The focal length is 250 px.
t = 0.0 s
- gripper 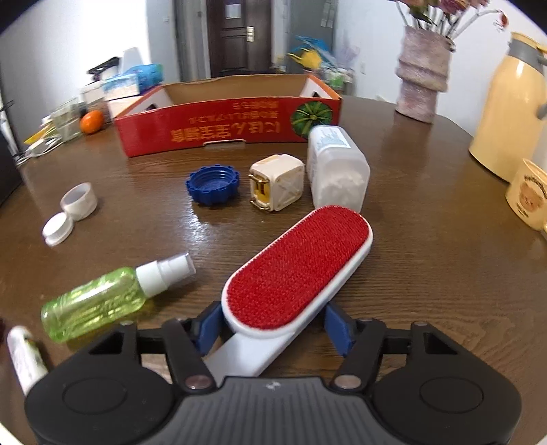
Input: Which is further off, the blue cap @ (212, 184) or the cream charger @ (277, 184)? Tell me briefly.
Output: Looks like the blue cap.
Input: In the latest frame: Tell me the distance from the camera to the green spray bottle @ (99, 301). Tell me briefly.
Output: I'd say 0.145 m.
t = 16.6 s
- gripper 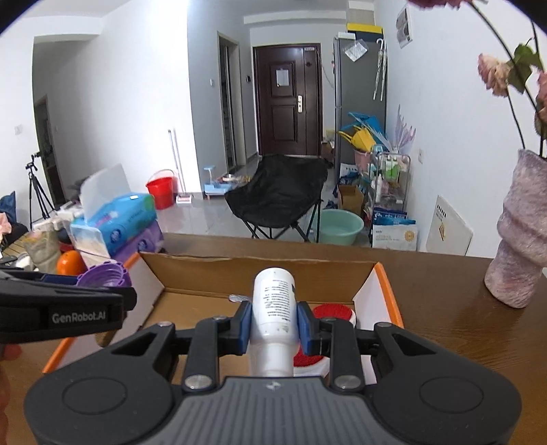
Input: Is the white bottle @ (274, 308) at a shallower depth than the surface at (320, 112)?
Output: Yep.
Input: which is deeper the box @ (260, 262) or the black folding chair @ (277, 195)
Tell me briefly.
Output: The black folding chair sits farther back.
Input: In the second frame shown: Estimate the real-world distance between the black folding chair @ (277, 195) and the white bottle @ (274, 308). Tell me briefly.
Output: approx 1.525 m
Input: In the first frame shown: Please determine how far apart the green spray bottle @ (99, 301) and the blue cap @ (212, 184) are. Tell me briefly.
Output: Somewhere around 0.161 m.
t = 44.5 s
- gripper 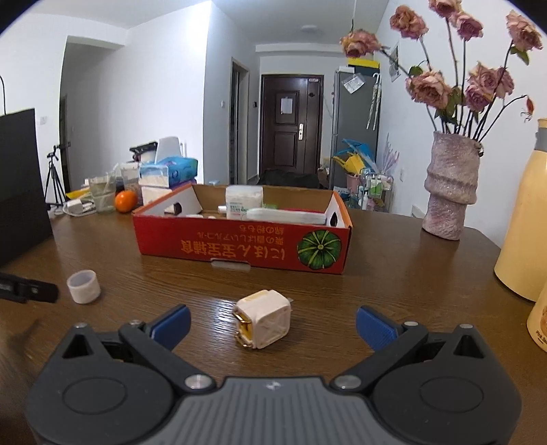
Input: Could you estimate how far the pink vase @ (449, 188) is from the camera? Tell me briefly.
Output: It's about 0.447 m away.
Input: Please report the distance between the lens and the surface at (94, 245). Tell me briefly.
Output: I'd say 0.411 m.
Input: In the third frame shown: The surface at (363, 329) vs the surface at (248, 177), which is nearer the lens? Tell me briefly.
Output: The surface at (363, 329), by the look of it.
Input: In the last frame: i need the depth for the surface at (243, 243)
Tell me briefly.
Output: 0.347 m from the camera.
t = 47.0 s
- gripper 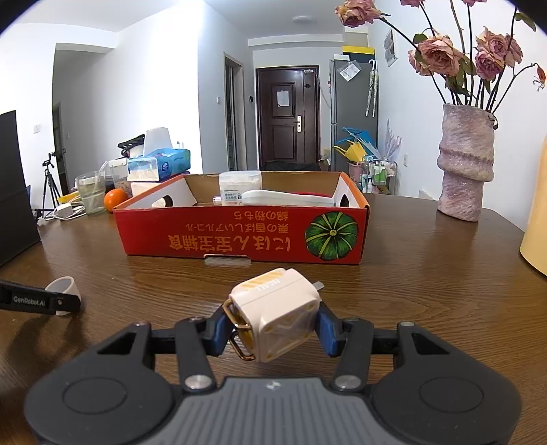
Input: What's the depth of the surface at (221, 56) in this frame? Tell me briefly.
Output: Somewhere near 2.711 m.
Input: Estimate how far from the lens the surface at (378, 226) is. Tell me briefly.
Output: The depth is 0.400 m.
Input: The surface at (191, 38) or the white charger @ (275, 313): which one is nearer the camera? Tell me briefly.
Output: the white charger @ (275, 313)
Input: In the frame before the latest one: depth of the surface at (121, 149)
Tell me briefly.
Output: That's 2.902 m.
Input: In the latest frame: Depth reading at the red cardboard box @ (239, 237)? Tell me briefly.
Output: 0.290 m, roughly.
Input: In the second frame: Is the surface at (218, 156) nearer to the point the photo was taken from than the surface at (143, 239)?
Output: Nope.
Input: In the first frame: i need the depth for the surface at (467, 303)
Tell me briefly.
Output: Maybe 0.167 m.
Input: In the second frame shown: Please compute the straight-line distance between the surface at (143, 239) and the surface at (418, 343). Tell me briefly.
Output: Approximately 0.438 m.
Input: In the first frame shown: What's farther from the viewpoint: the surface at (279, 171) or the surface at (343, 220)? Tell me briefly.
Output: I'd go with the surface at (279, 171).
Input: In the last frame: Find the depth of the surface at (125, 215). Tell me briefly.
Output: 0.295 m from the camera.
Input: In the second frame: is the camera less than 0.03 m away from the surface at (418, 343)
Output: Nope.
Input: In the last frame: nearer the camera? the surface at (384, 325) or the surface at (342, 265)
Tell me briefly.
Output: The surface at (384, 325) is in front.
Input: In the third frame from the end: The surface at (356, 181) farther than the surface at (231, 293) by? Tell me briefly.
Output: Depth difference is 2.030 m.
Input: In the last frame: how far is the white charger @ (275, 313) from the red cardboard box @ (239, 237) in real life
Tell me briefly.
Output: Roughly 0.189 m in a straight line.
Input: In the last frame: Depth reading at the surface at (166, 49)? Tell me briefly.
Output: Approximately 2.132 m.
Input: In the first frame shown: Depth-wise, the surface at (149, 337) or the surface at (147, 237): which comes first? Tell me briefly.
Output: The surface at (149, 337) is closer.
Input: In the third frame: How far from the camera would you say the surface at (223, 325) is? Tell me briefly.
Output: Approximately 0.255 m.
